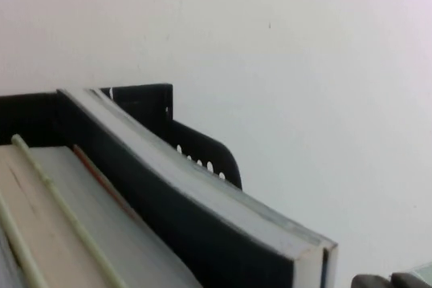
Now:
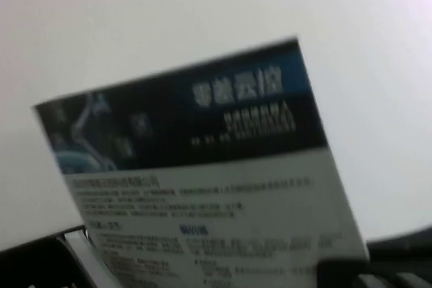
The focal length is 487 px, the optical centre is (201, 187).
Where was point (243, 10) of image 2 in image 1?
out of view
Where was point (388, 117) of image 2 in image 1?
out of view
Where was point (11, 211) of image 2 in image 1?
[0, 44]
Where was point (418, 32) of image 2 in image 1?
out of view
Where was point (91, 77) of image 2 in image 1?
out of view
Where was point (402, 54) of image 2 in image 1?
out of view
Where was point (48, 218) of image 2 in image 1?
[48, 67]
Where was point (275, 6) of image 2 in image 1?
out of view
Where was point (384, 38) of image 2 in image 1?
out of view
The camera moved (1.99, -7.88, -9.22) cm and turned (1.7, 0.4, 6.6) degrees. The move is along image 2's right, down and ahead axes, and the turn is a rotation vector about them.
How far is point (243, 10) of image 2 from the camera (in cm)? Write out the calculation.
In image 1: out of view, so can't triangulate
Depth by eye ≈ 43.5 cm
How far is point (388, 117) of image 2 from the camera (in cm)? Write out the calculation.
In image 1: out of view, so can't triangulate
Depth by eye ≈ 52.1 cm
